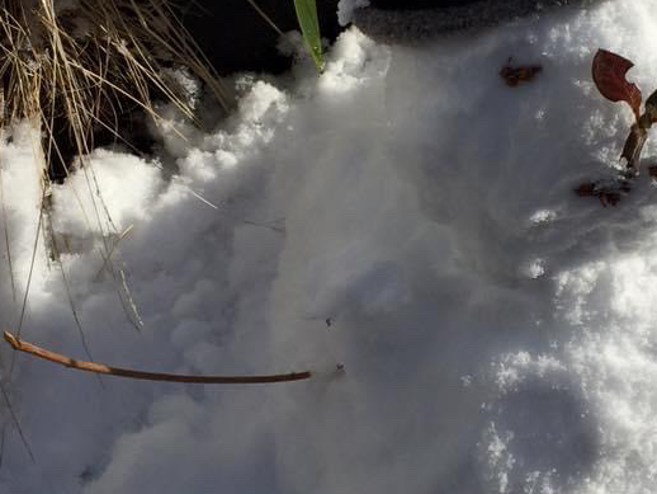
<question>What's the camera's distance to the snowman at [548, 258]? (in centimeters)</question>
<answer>About 95.7 centimetres from the camera.</answer>
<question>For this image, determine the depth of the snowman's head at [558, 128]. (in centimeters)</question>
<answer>Roughly 90.3 centimetres from the viewpoint.</answer>
